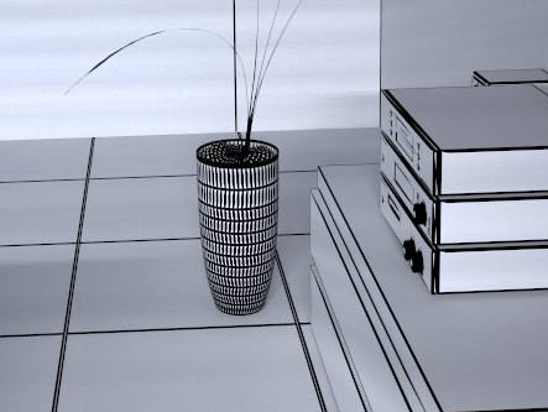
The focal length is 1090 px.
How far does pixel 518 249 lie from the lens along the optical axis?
79.9 inches

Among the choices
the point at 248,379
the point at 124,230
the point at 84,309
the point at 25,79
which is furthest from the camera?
the point at 25,79

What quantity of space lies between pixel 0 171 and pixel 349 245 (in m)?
2.11

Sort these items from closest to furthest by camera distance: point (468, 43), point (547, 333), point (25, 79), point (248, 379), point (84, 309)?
point (547, 333) → point (248, 379) → point (84, 309) → point (468, 43) → point (25, 79)

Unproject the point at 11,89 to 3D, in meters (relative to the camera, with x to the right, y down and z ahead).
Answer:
(-1.07, -0.46, 4.39)

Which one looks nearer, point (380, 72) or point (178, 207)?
point (178, 207)

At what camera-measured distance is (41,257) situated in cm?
334

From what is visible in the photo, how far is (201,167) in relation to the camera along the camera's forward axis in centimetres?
284

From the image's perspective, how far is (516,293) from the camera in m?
2.07

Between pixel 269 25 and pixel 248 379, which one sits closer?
pixel 248 379

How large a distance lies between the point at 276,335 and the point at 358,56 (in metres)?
1.90

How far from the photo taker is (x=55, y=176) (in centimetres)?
404

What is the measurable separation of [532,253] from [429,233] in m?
0.19

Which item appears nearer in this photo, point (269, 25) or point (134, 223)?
point (134, 223)

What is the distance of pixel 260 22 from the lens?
442cm

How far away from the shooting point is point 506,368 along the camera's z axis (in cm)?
182

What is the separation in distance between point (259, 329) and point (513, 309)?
1.03 meters

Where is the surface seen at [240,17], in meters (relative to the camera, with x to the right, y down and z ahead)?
(-0.13, -0.76, 4.40)

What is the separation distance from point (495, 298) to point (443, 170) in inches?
10.2

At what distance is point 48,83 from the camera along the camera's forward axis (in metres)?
4.40

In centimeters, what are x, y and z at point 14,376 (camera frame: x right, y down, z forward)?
(-62, 40, 268)

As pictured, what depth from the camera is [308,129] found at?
460 cm

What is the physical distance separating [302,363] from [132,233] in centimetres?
96
